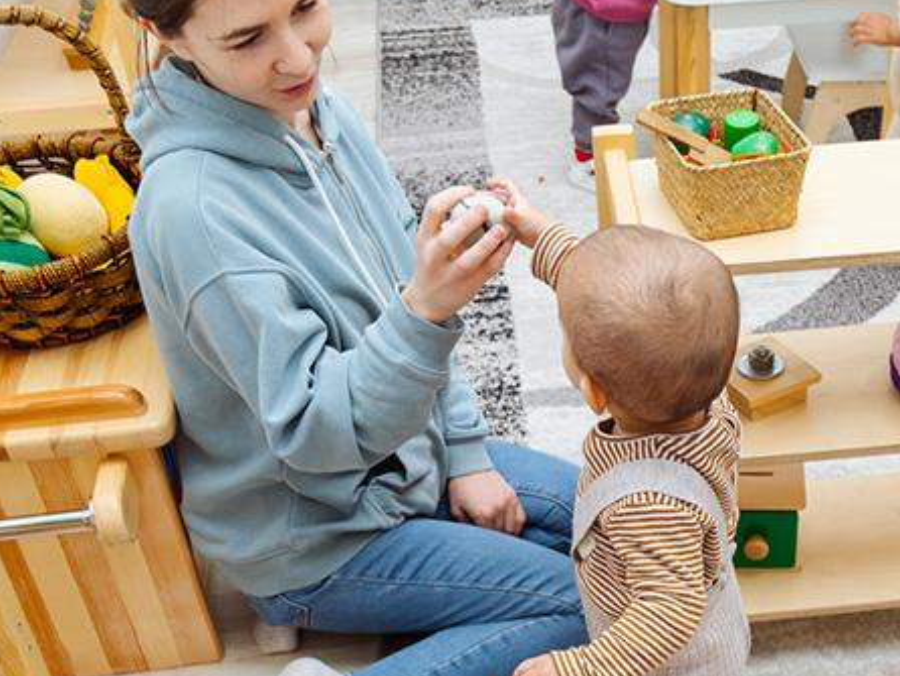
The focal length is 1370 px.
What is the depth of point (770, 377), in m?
1.65
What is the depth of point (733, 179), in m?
1.39
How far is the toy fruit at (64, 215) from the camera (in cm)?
159.0
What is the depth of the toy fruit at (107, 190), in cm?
169.7
